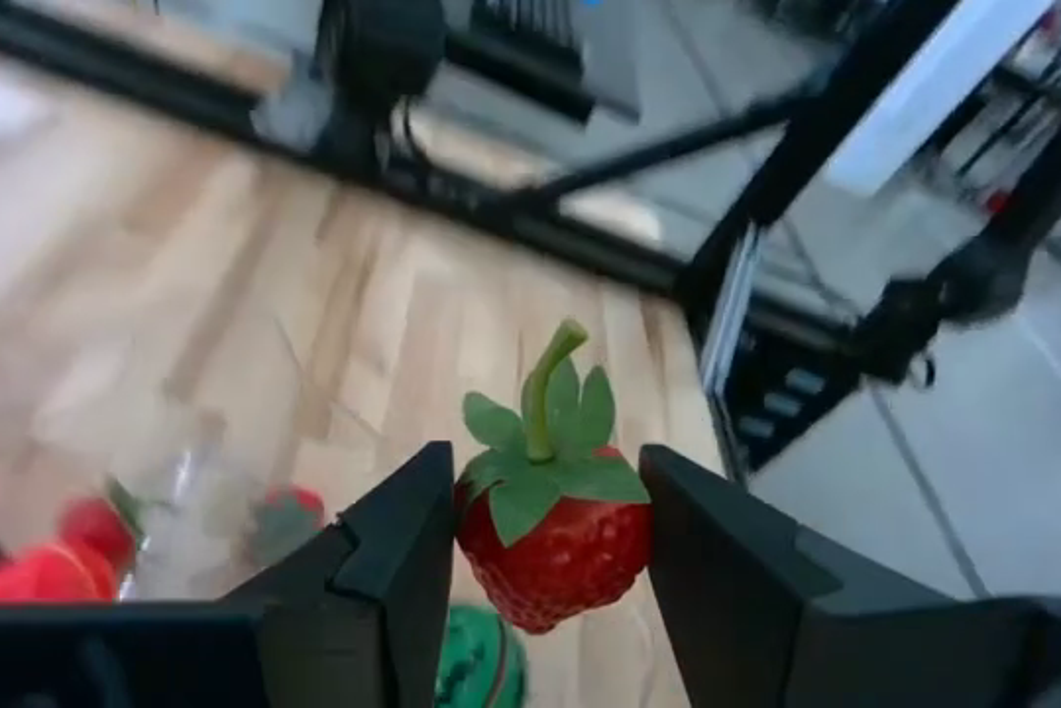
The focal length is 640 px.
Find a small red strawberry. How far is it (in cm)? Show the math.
Location: (99, 524)
Endpoints: (72, 502), (140, 537)
Apparent span = √((140 - 72)² + (537 - 502)²) = 76 px
Real span ≈ 3.3 cm
Distance = focal length · real span / apparent span = 640 · 3.3 / 76 = 27.8 cm
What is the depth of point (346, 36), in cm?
47.8
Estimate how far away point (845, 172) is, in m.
3.25
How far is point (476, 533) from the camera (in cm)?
9.6
